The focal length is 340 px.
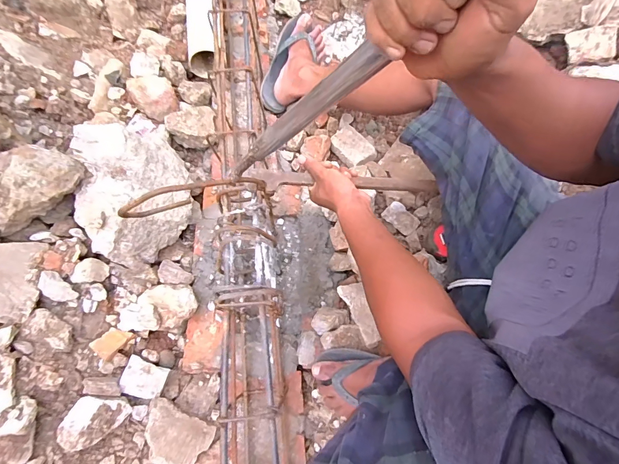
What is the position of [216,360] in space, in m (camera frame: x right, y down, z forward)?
(-0.180, 0.249, 0.666)

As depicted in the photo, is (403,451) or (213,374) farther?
(213,374)

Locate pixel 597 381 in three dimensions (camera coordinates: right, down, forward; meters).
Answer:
(0.155, 0.080, 0.185)

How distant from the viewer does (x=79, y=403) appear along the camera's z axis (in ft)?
1.830

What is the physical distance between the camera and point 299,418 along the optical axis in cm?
65.2

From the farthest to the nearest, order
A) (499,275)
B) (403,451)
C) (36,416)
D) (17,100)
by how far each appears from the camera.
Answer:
(17,100) > (36,416) > (499,275) > (403,451)

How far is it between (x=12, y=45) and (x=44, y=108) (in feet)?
0.534

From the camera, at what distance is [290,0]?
3.191 ft

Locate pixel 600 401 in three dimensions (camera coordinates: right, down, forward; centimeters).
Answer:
(14.9, 8.7, 17.5)

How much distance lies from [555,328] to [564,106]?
197 mm

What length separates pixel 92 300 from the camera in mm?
624

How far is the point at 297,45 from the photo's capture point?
2.764ft

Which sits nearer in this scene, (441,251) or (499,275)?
(499,275)

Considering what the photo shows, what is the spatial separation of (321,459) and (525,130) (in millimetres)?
358

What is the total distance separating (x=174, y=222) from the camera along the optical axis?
697mm

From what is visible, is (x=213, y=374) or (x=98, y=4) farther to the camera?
(x=98, y=4)

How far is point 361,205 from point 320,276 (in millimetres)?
245

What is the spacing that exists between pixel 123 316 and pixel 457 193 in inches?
24.65

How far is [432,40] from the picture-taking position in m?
0.237

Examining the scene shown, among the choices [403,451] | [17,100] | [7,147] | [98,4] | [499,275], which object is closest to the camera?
[403,451]

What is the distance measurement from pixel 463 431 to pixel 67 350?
64.0 centimetres

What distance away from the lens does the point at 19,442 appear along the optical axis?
0.519 m

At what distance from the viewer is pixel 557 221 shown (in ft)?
1.049
